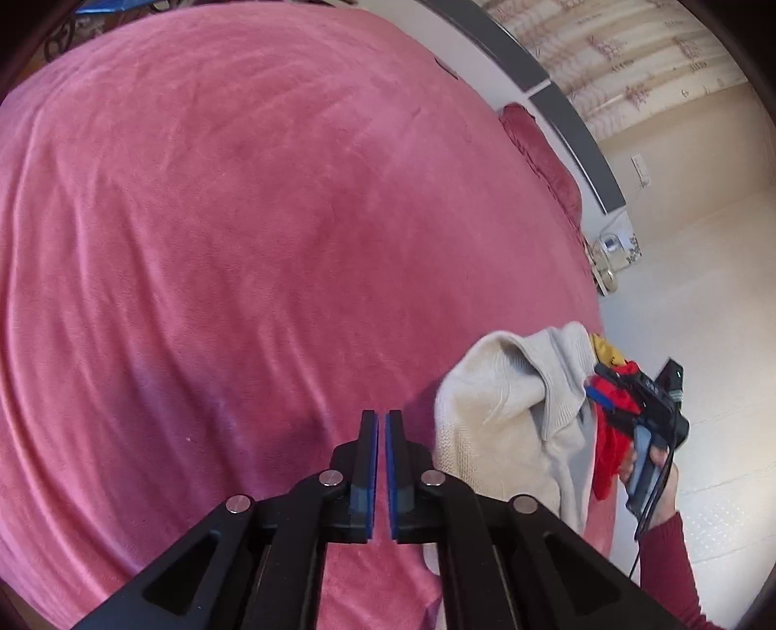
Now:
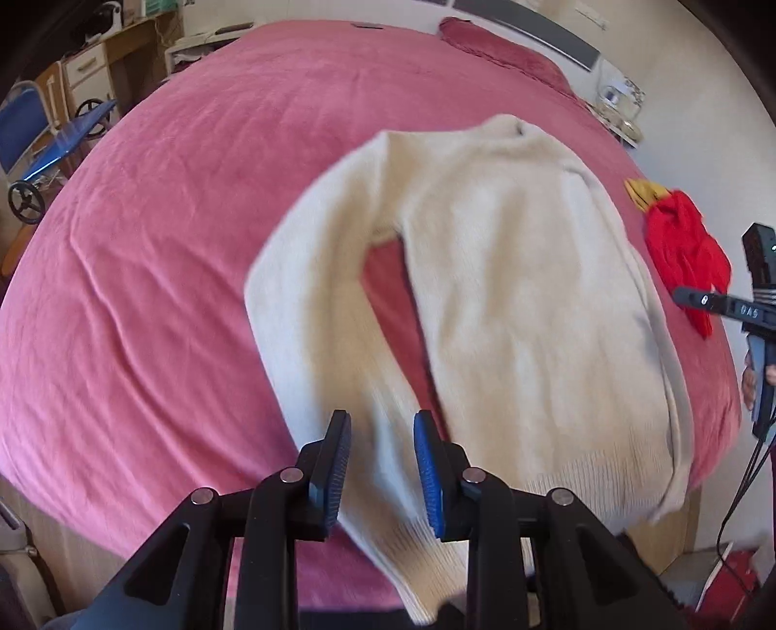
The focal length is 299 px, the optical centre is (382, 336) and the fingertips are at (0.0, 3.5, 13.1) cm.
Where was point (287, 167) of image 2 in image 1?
[297, 175]
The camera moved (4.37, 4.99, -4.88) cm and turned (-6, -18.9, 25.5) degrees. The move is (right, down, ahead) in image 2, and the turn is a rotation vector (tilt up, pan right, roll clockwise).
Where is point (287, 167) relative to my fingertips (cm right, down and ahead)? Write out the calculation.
In image 1: (297, 175)
Lens distortion: noticeable, but triangulation still works here
Corrected for the turn = (297, 175) rotated by (6, 18.9, -25.5) degrees = (327, 178)
Disparity in x = 327 - 287 = 40 px
Pixels from centre = 327 - 382 = -55 px
Depth = (focal length · move right - pixels from centre · move ahead) / disparity = (299 · 4.37 - (-55) · (-4.88)) / 40 = (1306.63 - 268.4) / 40 = 1038.23 / 40 = 26.0 cm
Right of the camera ≈ -9.8 cm
Down from the camera ≈ -17.3 cm
From the fingertips = (right, down, depth) - fingertips = (-9.8, -17.3, 26.0) - (0.0, 3.5, 13.1) = (-9.8, -20.8, 12.9) cm
If I closed now, would that point be between the fingertips? no
